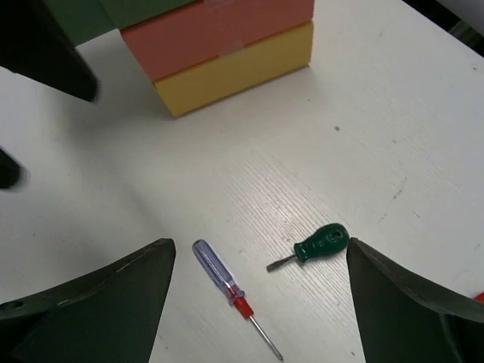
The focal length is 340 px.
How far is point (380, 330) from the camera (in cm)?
10.6
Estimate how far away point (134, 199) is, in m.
0.417
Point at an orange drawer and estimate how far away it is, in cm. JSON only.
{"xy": [214, 30], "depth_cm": 33.8}
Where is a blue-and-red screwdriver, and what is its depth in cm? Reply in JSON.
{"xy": [223, 280], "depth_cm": 37.2}
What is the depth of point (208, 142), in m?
0.434
